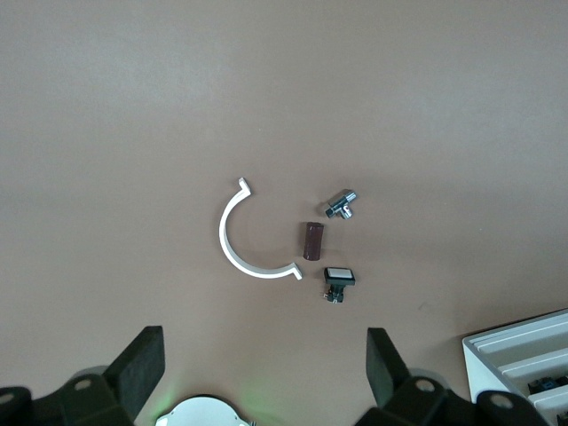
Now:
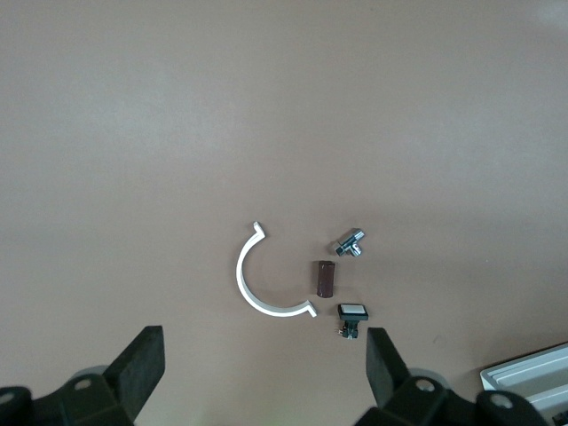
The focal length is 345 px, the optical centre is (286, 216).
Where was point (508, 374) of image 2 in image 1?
[489, 342]
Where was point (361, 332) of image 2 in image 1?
[347, 297]
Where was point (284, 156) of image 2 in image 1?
[274, 107]
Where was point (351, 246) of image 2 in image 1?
[342, 208]
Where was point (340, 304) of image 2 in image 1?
[326, 268]
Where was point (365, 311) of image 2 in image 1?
[352, 276]
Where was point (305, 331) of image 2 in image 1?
[289, 293]
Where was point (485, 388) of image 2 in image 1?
[466, 354]
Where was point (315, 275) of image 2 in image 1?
[302, 237]
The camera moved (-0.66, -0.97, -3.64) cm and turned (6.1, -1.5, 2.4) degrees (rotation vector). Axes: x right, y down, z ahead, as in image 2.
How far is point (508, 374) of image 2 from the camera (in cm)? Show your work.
In image 1: (489, 342)
Lens distortion: small
Without the rotation = (489, 342) rotated by (-6.1, 1.5, -2.4) degrees = (517, 378)
Parallax in x = 517 - 508 = 9 px, too small to triangulate
Depth by eye ~ 64.4 cm
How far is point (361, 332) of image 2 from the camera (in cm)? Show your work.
In image 1: (347, 297)
Lens distortion: small
Without the rotation = (347, 297) rotated by (-6.1, 1.5, -2.4) degrees = (363, 334)
Parallax in x = 363 - 361 = 2 px, too small to triangulate
Depth by eye ~ 65.0 cm
